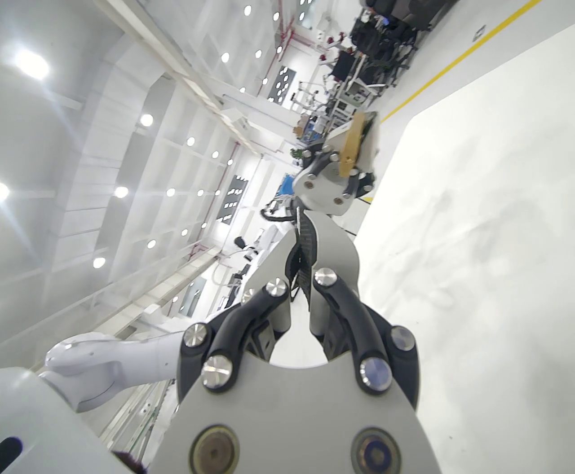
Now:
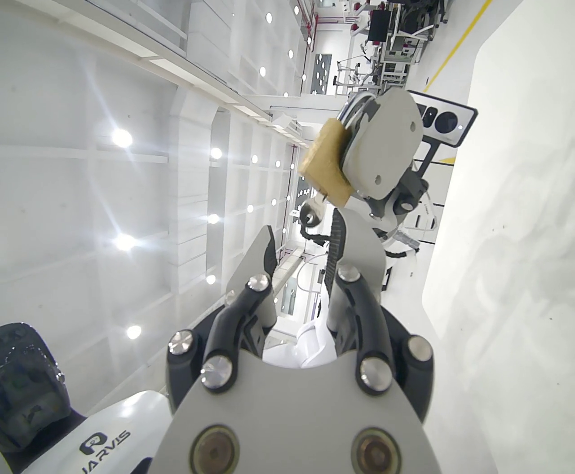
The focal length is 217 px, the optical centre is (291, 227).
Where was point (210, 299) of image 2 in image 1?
[92, 285]
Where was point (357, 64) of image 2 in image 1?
[316, 91]
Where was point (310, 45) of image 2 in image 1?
[279, 54]
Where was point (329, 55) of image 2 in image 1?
[294, 72]
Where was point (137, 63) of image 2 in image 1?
out of view
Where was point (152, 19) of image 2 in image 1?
out of view
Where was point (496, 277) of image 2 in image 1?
[383, 292]
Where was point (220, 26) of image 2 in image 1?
out of view
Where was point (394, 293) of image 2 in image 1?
[295, 305]
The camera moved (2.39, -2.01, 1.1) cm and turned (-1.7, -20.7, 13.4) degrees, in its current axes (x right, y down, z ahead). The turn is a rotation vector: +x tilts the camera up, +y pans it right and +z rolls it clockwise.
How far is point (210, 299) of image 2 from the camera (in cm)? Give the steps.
In image 1: (92, 285)
Lens distortion: too large to triangulate
Depth by eye ≈ 535.6 cm
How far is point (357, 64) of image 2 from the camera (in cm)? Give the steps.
In image 1: (316, 91)
Lens distortion: small
Without the rotation = (316, 91) rotated by (1.7, 20.7, -13.4) degrees = (365, 57)
Disparity in x = 365 − 357 = 8 px, too small to triangulate
Depth by eye ≈ 577.3 cm
